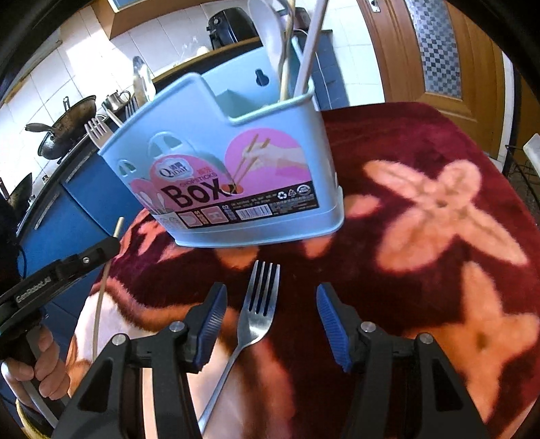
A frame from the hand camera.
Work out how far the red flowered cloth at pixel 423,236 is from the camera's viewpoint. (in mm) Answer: Approx. 121mm.
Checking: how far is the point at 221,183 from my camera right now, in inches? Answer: Approx. 5.4in.
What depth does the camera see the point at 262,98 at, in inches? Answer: Approx. 5.7in.
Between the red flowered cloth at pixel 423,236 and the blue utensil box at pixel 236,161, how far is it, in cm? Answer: Approx. 13.9cm.
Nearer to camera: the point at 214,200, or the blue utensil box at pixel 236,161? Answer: The blue utensil box at pixel 236,161.
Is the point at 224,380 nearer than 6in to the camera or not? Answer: Yes.
